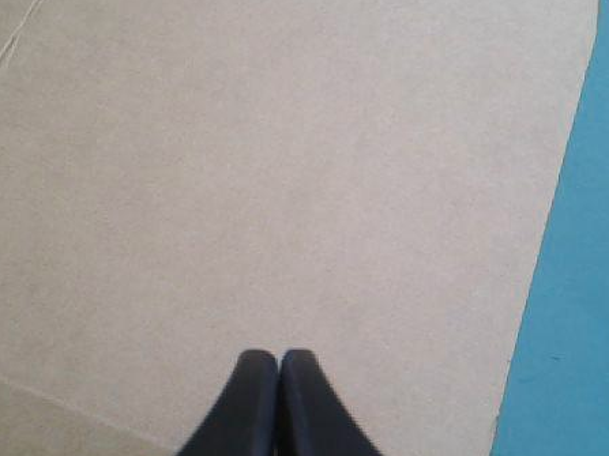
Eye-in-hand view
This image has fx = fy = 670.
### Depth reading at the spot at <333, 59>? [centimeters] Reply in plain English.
The camera is 35.3 cm from the spot at <333, 59>.

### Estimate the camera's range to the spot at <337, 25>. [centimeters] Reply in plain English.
The depth is 36.1 cm.

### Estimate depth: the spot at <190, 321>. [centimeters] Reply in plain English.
About 29.7 cm from the camera.

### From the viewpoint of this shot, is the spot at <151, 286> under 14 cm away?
No.

